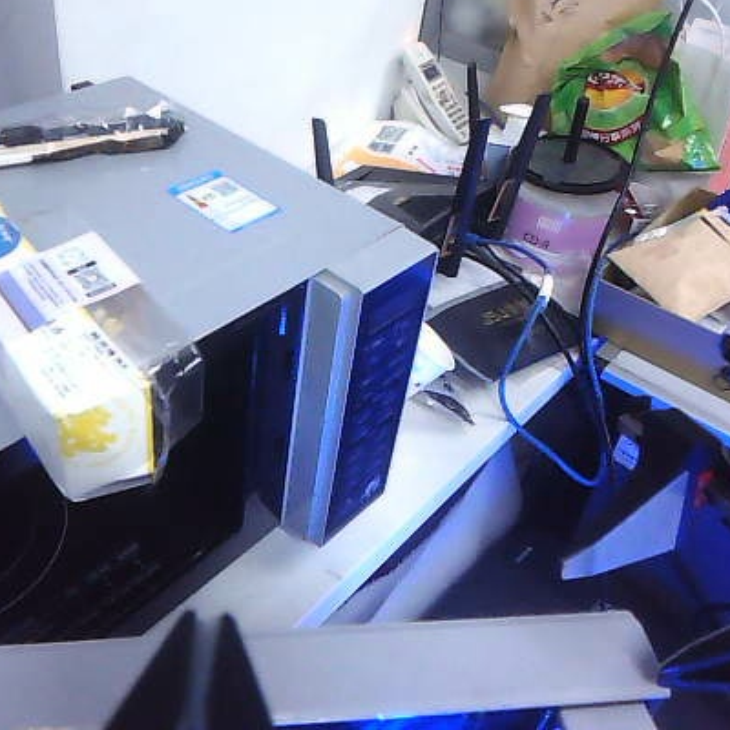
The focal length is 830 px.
What is the depth gap between the gripper fingertips and the microwave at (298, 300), along the approach direction only?
about 35.9 centimeters

The microwave is on the left or the right of the end effector?
right

How far sideways must you move the gripper to be aligned with the box at (99, 378)?
6.5 centimeters left

Robot, how far forward along the gripper's axis is the box at (99, 378) from your fingertips?
about 19.7 centimeters

